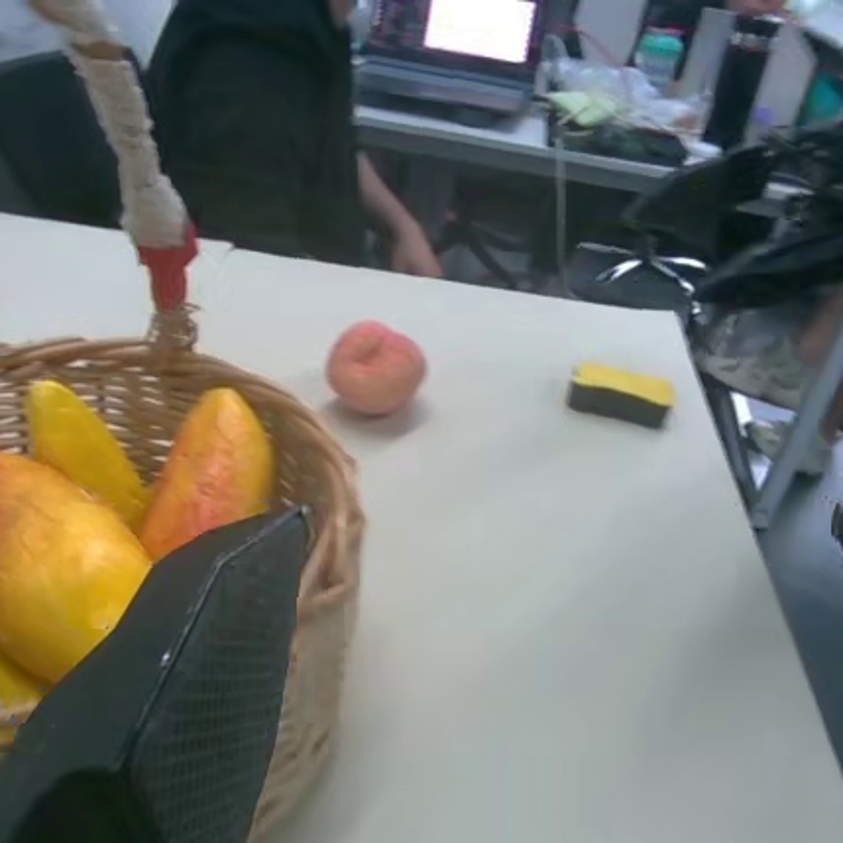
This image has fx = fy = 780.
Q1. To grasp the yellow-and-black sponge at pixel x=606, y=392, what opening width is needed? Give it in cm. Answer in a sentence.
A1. For the yellow-and-black sponge at pixel x=606, y=392, the width is 3.3 centimetres.

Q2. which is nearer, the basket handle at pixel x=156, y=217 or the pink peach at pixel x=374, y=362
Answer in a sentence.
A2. Of the basket handle at pixel x=156, y=217 and the pink peach at pixel x=374, y=362, the one in front from the camera's view is the basket handle.

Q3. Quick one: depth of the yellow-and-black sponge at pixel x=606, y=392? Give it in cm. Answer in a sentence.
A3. The yellow-and-black sponge at pixel x=606, y=392 has a depth from the camera of 53.0 centimetres.

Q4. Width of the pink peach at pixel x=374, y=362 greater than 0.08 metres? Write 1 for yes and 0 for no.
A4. 0

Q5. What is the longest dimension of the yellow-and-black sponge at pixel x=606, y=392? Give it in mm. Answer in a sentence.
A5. The estimated length of the yellow-and-black sponge at pixel x=606, y=392 is 69 millimetres.

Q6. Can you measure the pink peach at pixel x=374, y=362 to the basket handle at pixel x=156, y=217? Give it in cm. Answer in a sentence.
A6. The distance from the pink peach at pixel x=374, y=362 to the basket handle at pixel x=156, y=217 is 20.8 centimetres.

